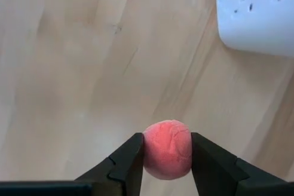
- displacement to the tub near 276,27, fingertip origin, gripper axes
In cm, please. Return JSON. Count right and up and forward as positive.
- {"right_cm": 3.9, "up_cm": 6.0, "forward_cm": -1.4}
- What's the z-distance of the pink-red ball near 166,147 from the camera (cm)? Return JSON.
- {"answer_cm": 9.5}
